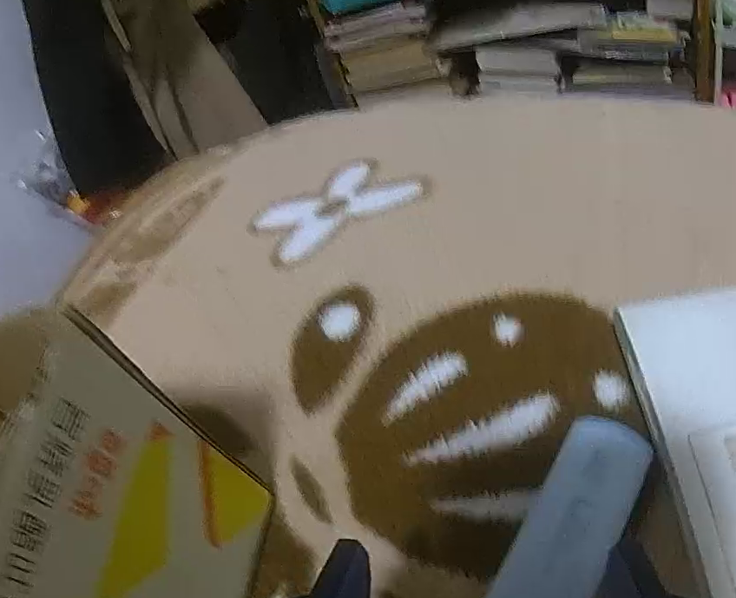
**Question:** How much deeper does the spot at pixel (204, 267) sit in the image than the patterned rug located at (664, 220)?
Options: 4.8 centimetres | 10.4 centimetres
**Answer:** 10.4 centimetres

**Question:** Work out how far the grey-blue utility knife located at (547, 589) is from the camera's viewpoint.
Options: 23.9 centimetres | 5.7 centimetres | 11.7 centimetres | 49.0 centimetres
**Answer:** 11.7 centimetres

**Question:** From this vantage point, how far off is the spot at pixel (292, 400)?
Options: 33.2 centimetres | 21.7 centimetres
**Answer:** 21.7 centimetres

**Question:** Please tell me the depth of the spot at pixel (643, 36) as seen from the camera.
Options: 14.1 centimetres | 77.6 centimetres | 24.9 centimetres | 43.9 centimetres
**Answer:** 77.6 centimetres

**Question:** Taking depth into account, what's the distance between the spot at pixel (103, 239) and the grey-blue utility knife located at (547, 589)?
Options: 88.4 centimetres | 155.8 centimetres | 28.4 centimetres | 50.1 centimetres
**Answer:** 50.1 centimetres

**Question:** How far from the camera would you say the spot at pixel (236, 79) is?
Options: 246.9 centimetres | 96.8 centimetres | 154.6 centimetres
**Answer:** 96.8 centimetres

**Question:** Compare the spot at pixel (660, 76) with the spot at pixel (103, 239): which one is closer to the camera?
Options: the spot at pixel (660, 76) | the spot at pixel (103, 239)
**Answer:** the spot at pixel (103, 239)

